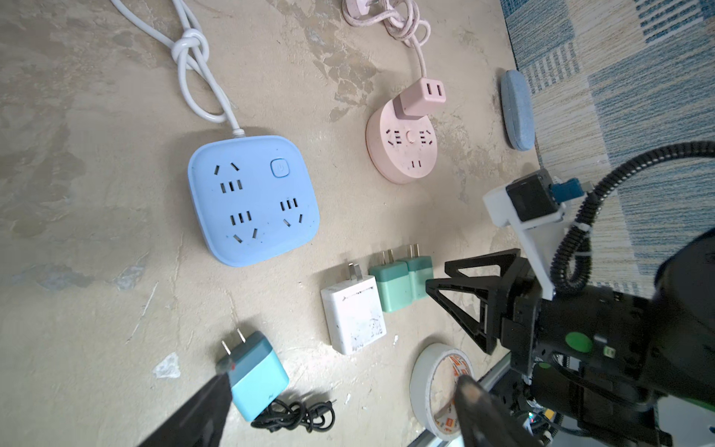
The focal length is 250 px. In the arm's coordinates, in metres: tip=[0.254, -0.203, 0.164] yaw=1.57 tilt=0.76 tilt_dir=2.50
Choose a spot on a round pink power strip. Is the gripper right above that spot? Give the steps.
Round pink power strip: pixel (400, 140)
Where the gripper would land: (256, 295)
Error right in the picture ≈ 0.163 m
Error up in the picture ≈ 0.162 m
Picture right, in the arm's axes = (cos(yaw), sin(yaw)) = (cos(1.57), sin(1.57)) = (0.001, 1.000)
Picture up, in the arm's axes = (-sin(yaw), cos(yaw)) = (-1.000, 0.001)
Move = error right × picture right + error up × picture up = 0.163 × (0.001, 1.000) + 0.162 × (-1.000, 0.001) = (-0.162, 0.163) m
Target = tip + move = (0.254, -0.203) + (-0.162, 0.163) = (0.092, -0.040) m
Distance to move = √((-0.162)² + 0.163²) = 0.230 m
Lined up (within 0.02 m)? 0.230 ≥ 0.02, so no
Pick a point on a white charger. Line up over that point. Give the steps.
White charger: pixel (351, 298)
Where the gripper would land: (256, 295)
Error right in the picture ≈ 0.082 m
Error up in the picture ≈ -0.006 m
Picture right, in the arm's axes = (cos(yaw), sin(yaw)) = (cos(1.57), sin(1.57)) = (0.001, 1.000)
Picture up, in the arm's axes = (-sin(yaw), cos(yaw)) = (-1.000, 0.001)
Move = error right × picture right + error up × picture up = 0.082 × (0.001, 1.000) + (-0.006) × (-1.000, 0.001) = (0.006, 0.082) m
Target = tip + move = (0.254, -0.203) + (0.006, 0.082) = (0.260, -0.121) m
Distance to move = √(0.006² + 0.082²) = 0.082 m
Lined up before moving (within 0.02 m)? 0.082 ≥ 0.02, so no
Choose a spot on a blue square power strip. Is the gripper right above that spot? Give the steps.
Blue square power strip: pixel (249, 179)
Where the gripper would land: (256, 295)
Error right in the picture ≈ -0.013 m
Error up in the picture ≈ 0.093 m
Picture right, in the arm's axes = (cos(yaw), sin(yaw)) = (cos(1.57), sin(1.57)) = (0.001, 1.000)
Picture up, in the arm's axes = (-sin(yaw), cos(yaw)) = (-1.000, 0.001)
Move = error right × picture right + error up × picture up = -0.013 × (0.001, 1.000) + 0.093 × (-1.000, 0.001) = (-0.093, -0.013) m
Target = tip + move = (0.254, -0.203) + (-0.093, -0.013) = (0.161, -0.216) m
Distance to move = √((-0.093)² + (-0.013)²) = 0.094 m
Lined up (within 0.02 m)? 0.094 ≥ 0.02, so no
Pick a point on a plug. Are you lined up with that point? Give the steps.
Plug: pixel (391, 273)
Where the gripper would land: (256, 295)
Error right in the picture ≈ 0.137 m
Error up in the picture ≈ 0.012 m
Picture right, in the arm's axes = (cos(yaw), sin(yaw)) = (cos(1.57), sin(1.57)) = (0.001, 1.000)
Picture up, in the arm's axes = (-sin(yaw), cos(yaw)) = (-1.000, 0.001)
Move = error right × picture right + error up × picture up = 0.137 × (0.001, 1.000) + 0.012 × (-1.000, 0.001) = (-0.012, 0.137) m
Target = tip + move = (0.254, -0.203) + (-0.012, 0.137) = (0.242, -0.066) m
Distance to move = √((-0.012)² + 0.137²) = 0.138 m
Lined up (within 0.02 m)? 0.138 ≥ 0.02, so no
